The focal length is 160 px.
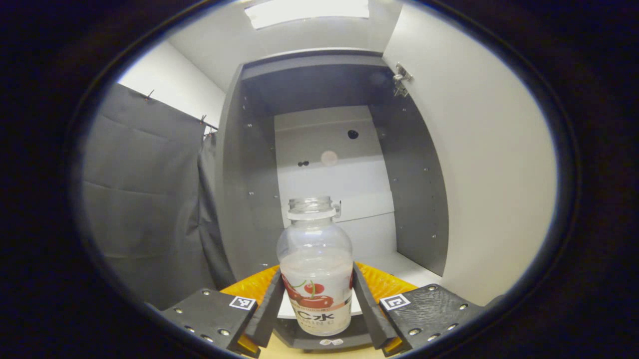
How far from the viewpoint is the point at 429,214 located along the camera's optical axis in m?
0.282

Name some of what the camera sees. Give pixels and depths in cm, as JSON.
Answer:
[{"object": "cabinet", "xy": [259, 164], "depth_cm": 36.4}]

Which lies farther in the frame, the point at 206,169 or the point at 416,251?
the point at 206,169

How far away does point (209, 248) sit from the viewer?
0.737 m

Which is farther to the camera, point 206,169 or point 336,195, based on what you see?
point 206,169

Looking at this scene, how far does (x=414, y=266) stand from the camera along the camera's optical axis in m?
0.323

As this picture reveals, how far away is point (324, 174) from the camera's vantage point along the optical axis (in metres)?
0.516

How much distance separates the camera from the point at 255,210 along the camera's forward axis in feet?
0.985

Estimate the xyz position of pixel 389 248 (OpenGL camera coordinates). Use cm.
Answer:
(24.6, -26.1, -46.8)

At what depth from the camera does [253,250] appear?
0.811 feet

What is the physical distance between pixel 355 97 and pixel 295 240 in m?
0.547

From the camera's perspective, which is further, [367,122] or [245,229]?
[367,122]

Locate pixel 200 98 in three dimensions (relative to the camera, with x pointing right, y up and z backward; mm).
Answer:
(-1362, 1103, -1230)

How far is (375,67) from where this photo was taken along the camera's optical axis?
274mm

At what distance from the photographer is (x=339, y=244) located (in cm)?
10.7

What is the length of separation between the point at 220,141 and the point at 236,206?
120 millimetres

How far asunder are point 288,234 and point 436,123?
0.960 ft

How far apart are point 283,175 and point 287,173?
0.016 meters
